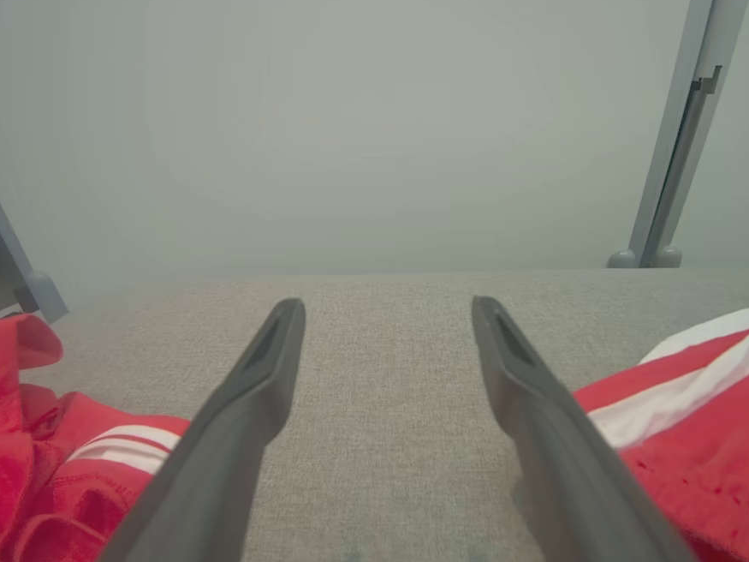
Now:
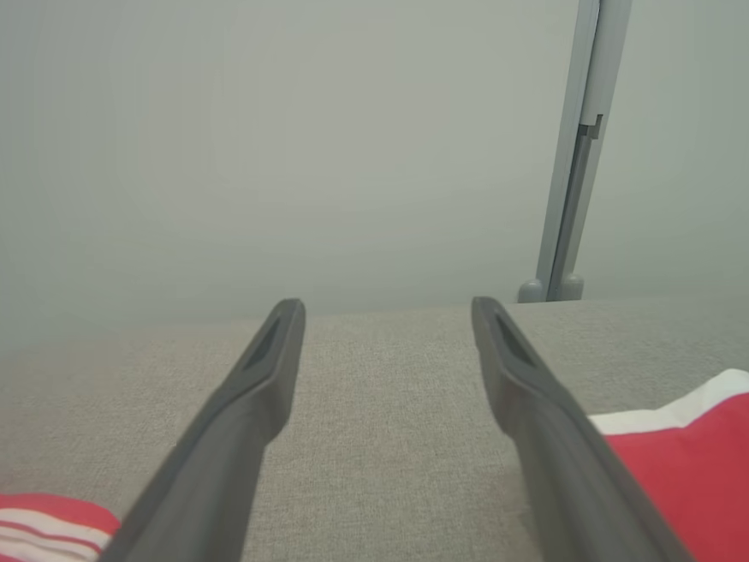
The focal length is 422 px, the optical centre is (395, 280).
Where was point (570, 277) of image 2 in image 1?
[667, 249]
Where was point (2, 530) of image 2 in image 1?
[133, 444]
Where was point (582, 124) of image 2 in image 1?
[696, 80]
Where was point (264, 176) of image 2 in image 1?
[349, 129]
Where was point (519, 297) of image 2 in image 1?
[608, 263]
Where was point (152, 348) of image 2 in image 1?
[251, 291]
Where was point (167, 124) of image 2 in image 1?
[257, 75]
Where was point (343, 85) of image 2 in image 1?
[436, 31]
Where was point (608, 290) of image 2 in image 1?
[709, 264]
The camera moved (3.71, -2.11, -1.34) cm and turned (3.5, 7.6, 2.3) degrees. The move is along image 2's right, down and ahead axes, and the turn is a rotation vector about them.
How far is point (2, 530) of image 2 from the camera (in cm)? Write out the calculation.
Match in image 1: (133, 444)
Lens distortion: too large to triangulate
Depth by eye ≈ 17.0 cm
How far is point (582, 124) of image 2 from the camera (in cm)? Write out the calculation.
Match in image 1: (696, 80)
Lens distortion: too large to triangulate
Depth by eye ≈ 62.3 cm
